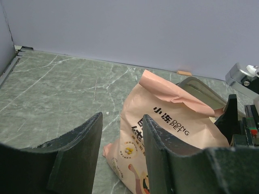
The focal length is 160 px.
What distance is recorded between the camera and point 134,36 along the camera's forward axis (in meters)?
0.64

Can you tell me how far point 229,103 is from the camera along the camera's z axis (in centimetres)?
24.9

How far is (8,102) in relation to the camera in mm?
448

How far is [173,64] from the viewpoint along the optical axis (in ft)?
2.50

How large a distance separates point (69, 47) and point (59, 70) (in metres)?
0.13

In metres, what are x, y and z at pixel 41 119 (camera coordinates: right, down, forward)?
(-0.245, 0.060, 0.440)

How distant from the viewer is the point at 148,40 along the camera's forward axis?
65.9 centimetres

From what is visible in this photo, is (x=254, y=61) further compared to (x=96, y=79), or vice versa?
(x=254, y=61)

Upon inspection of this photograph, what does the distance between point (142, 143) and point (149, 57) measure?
1.692 ft

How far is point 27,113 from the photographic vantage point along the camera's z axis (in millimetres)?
441

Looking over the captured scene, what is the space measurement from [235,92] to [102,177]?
77.0 centimetres

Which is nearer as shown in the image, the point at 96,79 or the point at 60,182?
the point at 60,182

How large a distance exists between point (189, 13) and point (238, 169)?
2.215ft

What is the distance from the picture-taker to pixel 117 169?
0.35 metres

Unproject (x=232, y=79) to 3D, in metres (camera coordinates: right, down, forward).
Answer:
(0.123, -0.022, 0.187)

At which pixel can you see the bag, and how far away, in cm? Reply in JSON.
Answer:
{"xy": [174, 121], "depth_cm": 25.5}

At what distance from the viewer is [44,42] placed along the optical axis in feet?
2.05

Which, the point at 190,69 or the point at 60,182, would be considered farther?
the point at 190,69
